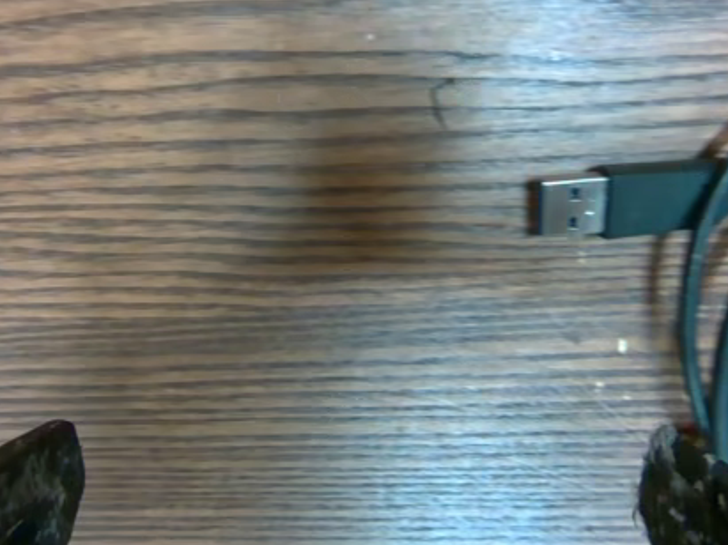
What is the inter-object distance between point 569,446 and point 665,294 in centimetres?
4.1

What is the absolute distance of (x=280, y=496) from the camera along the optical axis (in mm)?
144

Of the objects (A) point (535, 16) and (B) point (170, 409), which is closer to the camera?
(A) point (535, 16)

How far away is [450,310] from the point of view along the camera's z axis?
0.129m

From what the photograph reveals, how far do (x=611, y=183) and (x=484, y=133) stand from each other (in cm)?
2.8

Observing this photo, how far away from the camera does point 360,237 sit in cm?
12.7

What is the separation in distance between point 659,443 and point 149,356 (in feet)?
0.357

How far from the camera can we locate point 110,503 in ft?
0.487

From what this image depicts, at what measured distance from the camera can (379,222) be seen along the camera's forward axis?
126 mm

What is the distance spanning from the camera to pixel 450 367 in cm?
13.2

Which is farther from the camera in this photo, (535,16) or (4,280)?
(4,280)

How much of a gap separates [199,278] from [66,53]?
0.056 metres

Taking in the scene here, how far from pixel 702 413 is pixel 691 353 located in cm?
1.4

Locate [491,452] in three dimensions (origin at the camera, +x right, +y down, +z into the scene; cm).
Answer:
(3.0, 4.2, 13.7)

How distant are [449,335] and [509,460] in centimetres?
3.5

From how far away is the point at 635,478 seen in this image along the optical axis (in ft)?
0.445

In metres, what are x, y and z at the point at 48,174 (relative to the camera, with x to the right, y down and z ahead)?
(-0.071, -0.022, 0.129)

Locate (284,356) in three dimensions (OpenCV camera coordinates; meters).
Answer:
(-0.018, 0.020, 0.135)

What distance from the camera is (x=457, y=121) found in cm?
12.0

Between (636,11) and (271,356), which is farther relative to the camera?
(271,356)

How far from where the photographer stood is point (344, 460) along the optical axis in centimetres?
14.0
